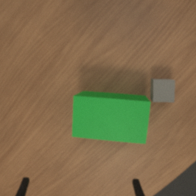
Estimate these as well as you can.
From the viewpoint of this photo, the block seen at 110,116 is 10.9 in away.
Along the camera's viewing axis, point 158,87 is 11.7 in out.
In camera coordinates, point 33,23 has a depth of 13.4 in.
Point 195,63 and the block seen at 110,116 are 6.7 in apart.
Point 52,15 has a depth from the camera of 13.2 in.
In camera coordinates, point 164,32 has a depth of 12.5 in.
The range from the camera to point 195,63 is 12.5 in.
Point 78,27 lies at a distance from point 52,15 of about 2.0 in.
